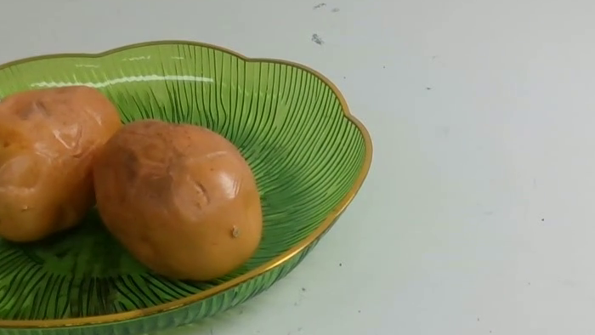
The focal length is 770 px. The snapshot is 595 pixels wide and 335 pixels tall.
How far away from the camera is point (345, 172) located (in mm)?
377

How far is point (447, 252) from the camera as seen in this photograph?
364 mm

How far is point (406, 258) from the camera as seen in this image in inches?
14.27

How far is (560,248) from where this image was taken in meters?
0.365

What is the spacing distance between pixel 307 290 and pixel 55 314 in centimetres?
10.8

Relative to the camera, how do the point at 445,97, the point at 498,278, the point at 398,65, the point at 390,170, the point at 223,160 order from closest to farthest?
the point at 223,160 → the point at 498,278 → the point at 390,170 → the point at 445,97 → the point at 398,65

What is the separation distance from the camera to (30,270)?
0.362 m

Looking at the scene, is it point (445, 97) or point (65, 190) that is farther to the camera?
point (445, 97)

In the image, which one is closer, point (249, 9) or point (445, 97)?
point (445, 97)

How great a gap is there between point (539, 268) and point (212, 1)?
0.398 m

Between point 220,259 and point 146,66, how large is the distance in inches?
7.39

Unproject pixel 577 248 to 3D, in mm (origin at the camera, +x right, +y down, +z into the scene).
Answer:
(135, 39, 364)

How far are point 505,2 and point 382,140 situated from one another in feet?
0.824

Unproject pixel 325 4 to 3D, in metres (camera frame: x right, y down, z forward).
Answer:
(0.024, -0.134, 0.644)

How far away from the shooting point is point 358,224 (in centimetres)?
38.7

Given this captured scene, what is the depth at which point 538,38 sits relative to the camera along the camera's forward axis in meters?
0.577

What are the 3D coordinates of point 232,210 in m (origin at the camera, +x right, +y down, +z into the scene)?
(-0.026, 0.018, 0.316)

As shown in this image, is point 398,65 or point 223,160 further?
point 398,65

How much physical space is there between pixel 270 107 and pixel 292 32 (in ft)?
0.533

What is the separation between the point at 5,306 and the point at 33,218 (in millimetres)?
39

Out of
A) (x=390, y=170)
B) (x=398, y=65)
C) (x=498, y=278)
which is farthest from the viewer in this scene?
(x=398, y=65)

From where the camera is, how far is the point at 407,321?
325mm

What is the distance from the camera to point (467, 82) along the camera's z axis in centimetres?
51.8
